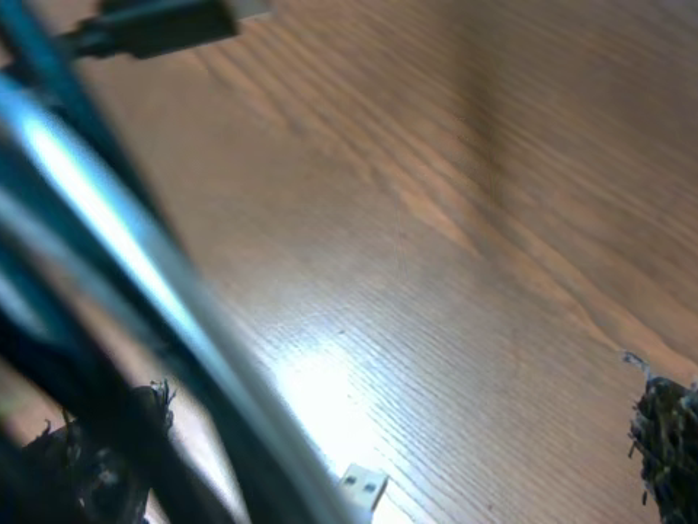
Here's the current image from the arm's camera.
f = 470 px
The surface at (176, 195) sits 400 mm from the camera.
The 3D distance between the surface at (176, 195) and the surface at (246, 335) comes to 131 mm.
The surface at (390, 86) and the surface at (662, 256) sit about 221 mm from each other.
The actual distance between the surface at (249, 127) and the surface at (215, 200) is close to 64 mm.
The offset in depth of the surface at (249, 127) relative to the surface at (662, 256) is 104 mm.
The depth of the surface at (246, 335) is 367 mm.
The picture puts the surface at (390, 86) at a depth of 350 mm.
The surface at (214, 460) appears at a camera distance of 368 mm.
